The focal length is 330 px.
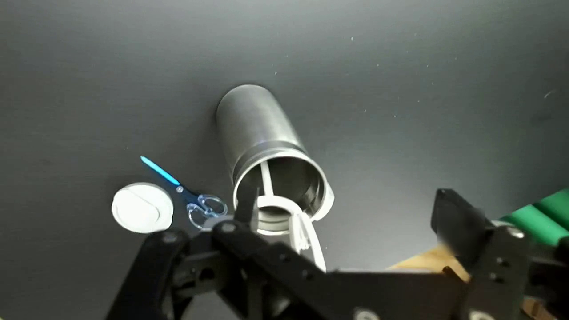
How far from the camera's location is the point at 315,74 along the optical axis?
0.48 meters

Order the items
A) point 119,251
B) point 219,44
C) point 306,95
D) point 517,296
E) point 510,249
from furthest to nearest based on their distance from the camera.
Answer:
point 119,251
point 306,95
point 219,44
point 510,249
point 517,296

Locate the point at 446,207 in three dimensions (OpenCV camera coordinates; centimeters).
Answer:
(7.3, 2.1, 14.9)

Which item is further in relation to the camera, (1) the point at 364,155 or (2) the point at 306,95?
(1) the point at 364,155

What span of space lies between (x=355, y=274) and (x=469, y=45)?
0.55 metres

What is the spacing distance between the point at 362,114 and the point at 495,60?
24.3 centimetres

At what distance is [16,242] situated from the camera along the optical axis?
496 millimetres

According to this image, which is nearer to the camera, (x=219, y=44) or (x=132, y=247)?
(x=219, y=44)

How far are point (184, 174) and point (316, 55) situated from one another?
0.27m

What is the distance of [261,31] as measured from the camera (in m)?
0.44

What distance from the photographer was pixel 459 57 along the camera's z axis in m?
0.52

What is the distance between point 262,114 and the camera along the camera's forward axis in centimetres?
36.5

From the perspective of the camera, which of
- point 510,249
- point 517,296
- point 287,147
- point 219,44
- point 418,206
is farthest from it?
point 418,206

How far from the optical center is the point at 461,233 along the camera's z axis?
0.14 metres

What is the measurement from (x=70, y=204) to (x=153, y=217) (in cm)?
11.9

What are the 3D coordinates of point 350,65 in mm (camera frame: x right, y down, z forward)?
(97, -145, 489)

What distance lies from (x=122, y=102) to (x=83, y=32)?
9.3 centimetres

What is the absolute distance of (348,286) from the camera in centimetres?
8.1

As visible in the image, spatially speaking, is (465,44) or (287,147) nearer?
(287,147)

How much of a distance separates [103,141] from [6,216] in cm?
18.6

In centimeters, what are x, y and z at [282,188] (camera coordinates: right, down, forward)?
(-0.3, 2.6, 32.0)

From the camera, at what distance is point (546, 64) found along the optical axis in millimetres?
567

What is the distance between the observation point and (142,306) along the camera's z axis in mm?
79
